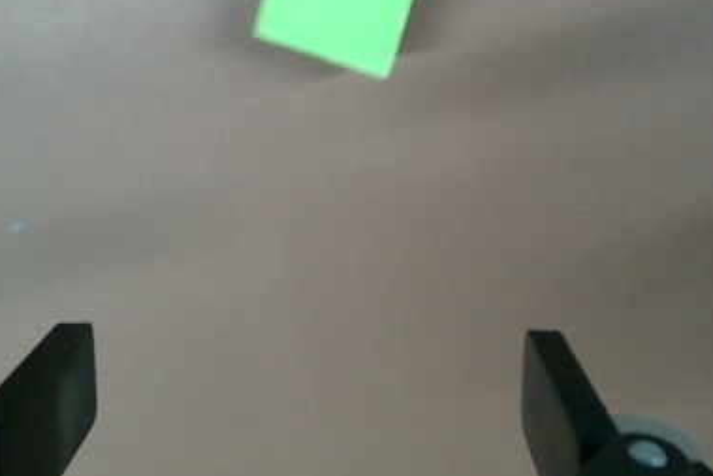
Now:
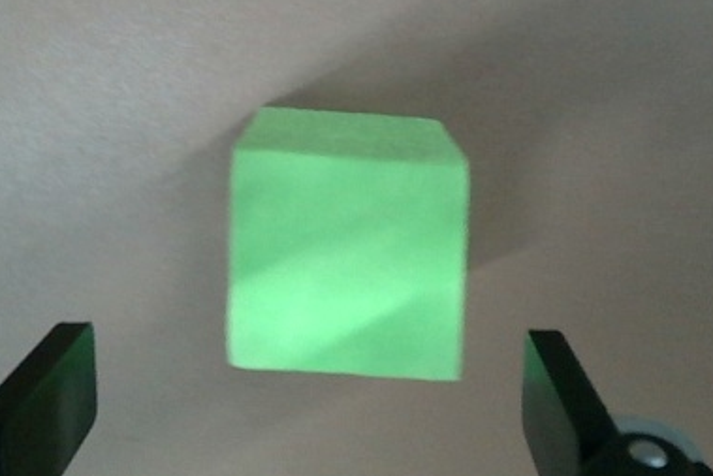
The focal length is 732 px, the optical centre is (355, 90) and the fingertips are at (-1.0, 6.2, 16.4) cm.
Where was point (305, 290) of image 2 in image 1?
out of view
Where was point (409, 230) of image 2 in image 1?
out of view
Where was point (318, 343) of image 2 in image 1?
[312, 32]
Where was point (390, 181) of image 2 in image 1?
out of view
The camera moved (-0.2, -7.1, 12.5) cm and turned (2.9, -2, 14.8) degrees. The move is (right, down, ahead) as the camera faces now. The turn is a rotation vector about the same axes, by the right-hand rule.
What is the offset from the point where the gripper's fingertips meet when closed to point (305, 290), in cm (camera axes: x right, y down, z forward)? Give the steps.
Same point in image 1: out of view, so can't triangulate
Depth ≈ 18.7 cm
Right of the camera = (x - centre x) × depth / focal length = (305 - 355) × 18.7 / 732 = -1.3 cm
Down from the camera = (y - centre y) × depth / focal length = (290 - 90) × 18.7 / 732 = 5.1 cm
From the fingertips = (right, down, depth) - fingertips = (-1.3, 5.1, 18.7) - (-1.0, 6.2, 16.4) = (-0.3, -1.1, 2.3) cm
Would the fingertips close on that exact spot? no
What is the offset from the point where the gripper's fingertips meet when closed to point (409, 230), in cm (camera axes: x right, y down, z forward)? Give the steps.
Same point in image 1: out of view, so can't triangulate
Depth ≈ 18.5 cm
Right of the camera = (x - centre x) × depth / focal length = (409 - 355) × 18.5 / 732 = 1.4 cm
Down from the camera = (y - centre y) × depth / focal length = (230 - 90) × 18.5 / 732 = 3.5 cm
From the fingertips = (right, down, depth) - fingertips = (1.4, 3.5, 18.5) - (-1.0, 6.2, 16.4) = (2.4, -2.7, 2.1) cm
Would the fingertips close on that exact spot? no
